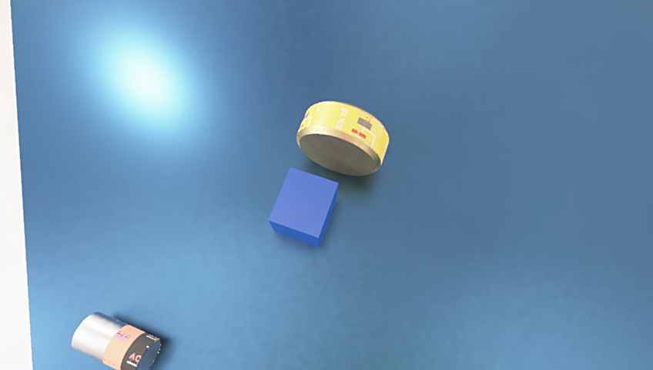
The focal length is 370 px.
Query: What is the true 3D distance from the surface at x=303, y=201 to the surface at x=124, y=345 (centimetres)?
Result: 18.9 centimeters.
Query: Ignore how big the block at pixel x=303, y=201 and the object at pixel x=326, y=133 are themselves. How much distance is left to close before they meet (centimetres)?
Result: 2.6 centimeters.
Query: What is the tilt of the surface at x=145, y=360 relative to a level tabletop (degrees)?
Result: 90°.
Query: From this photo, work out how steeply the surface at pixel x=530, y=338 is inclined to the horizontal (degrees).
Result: 0°.
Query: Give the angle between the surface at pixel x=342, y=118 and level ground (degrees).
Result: 3°.
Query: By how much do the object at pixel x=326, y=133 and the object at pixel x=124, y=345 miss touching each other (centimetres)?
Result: 21.3 centimeters.
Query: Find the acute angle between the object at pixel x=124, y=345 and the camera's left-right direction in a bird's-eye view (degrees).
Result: 22°.
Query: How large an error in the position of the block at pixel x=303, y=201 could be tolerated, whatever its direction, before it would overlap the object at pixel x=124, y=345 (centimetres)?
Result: 13.6 centimeters.
